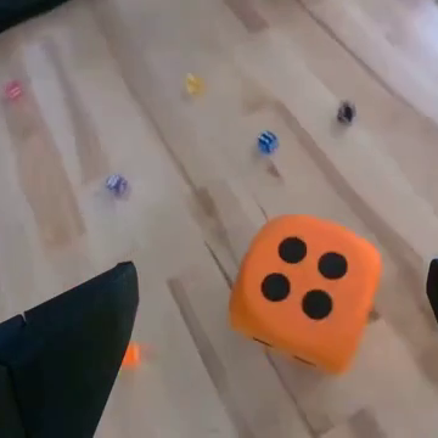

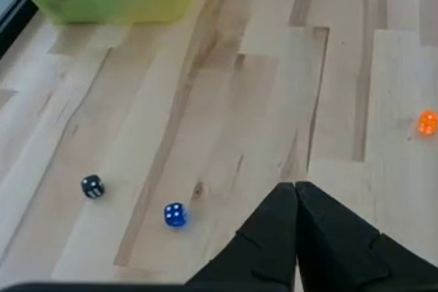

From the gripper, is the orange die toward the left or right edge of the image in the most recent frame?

right

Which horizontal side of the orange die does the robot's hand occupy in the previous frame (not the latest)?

left

